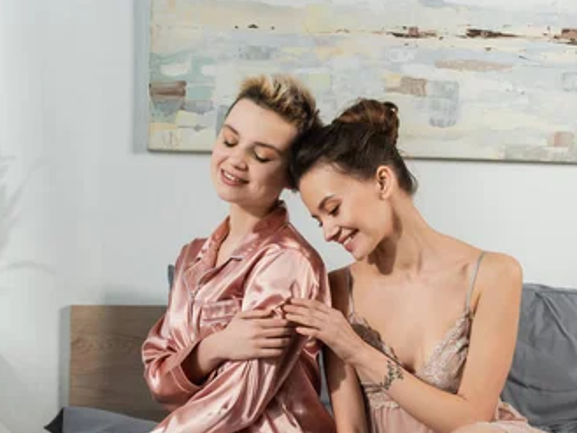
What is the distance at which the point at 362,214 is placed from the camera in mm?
2109

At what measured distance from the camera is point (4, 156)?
3.06 m

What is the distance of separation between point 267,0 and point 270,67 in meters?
0.17

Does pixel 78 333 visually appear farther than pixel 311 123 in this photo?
Yes

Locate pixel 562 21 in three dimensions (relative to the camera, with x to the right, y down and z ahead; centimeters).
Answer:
(74, -53, 336)

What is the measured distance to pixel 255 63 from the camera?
10.4ft

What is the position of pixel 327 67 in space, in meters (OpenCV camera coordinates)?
(0.10, -0.38, 3.22)

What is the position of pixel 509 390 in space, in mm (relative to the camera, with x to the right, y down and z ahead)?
(519, 408, 2902)

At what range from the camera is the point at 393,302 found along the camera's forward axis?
7.15 feet

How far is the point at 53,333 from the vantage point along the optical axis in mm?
3075

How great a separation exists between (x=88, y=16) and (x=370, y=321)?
4.34ft

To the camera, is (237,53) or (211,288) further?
(237,53)

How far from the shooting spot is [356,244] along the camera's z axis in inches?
83.9

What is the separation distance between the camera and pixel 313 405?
7.09 feet

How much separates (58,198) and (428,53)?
40.3 inches

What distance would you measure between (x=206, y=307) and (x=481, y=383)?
50 centimetres

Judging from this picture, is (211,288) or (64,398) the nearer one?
(211,288)

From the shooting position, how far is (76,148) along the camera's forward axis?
310 cm

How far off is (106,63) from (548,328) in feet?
4.14

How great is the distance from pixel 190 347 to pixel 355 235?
341 mm

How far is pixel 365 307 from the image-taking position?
2.19 m
